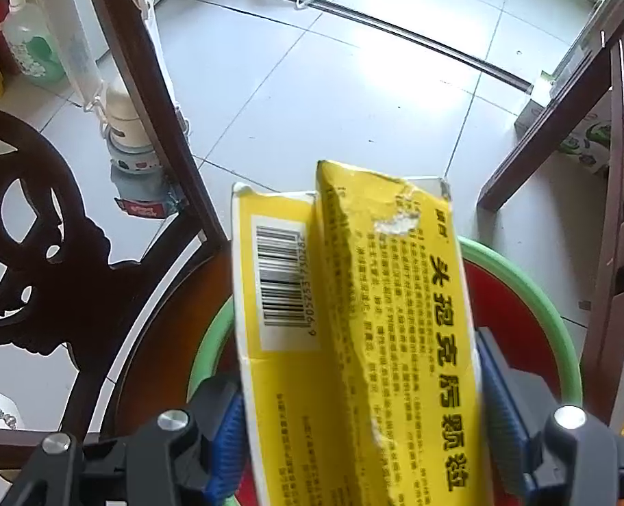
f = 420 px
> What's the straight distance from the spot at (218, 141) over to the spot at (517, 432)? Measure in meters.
About 1.109 meters
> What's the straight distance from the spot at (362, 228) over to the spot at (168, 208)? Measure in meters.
About 0.415 meters
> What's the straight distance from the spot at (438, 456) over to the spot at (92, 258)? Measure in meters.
About 0.350 meters
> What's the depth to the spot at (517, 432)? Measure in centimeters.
About 7.2 centimeters
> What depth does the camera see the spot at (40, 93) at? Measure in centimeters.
About 114.7 centimeters
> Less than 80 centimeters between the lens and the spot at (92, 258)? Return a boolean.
True
